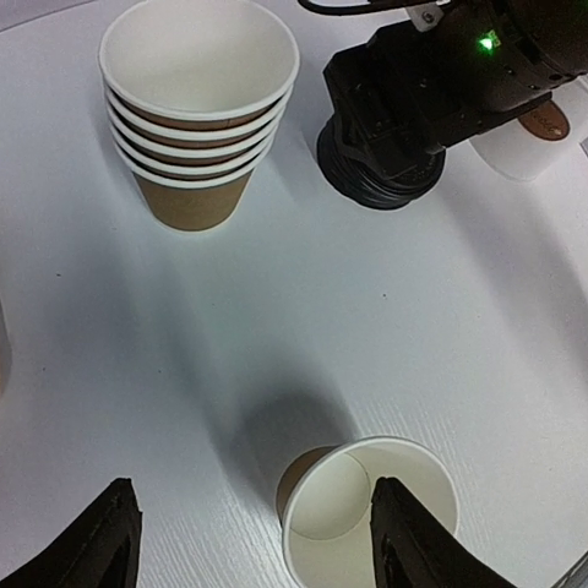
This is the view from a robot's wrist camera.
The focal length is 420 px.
Horizontal alignment with the brown logo @ x=546, y=123 requires moving which way, left or right?
=> right
gripper to the top cup @ x=181, y=60: go left or go right?
=> left
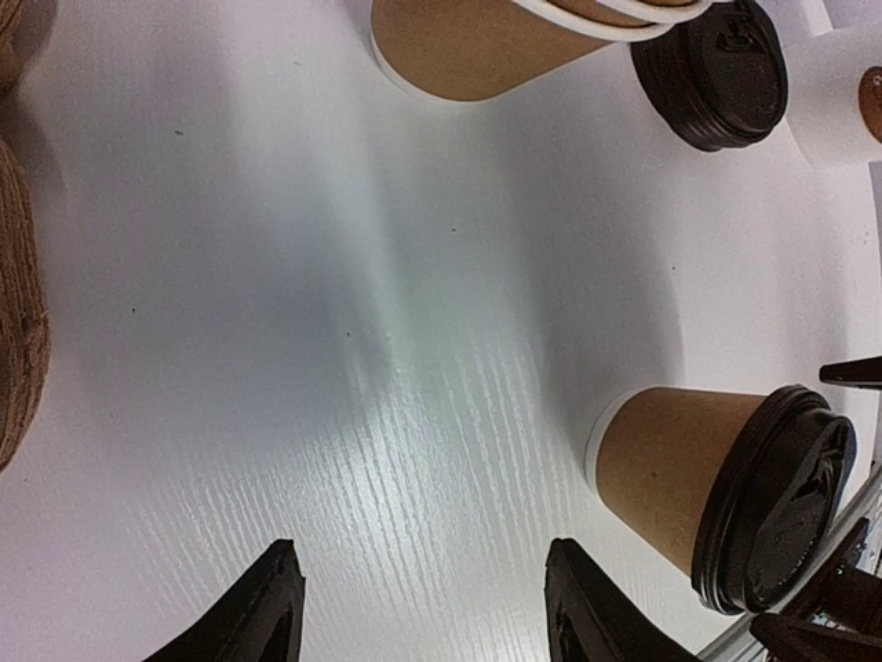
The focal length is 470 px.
Horizontal alignment with the cup @ x=726, y=482 requires moving which way, left or right?
=> right
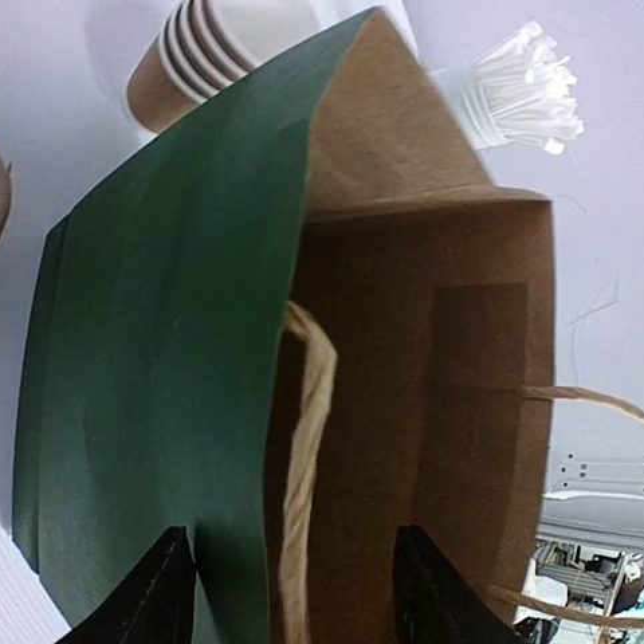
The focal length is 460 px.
Horizontal alignment with the twine handle @ x=514, y=597 requires moving which way, left or right?
=> right
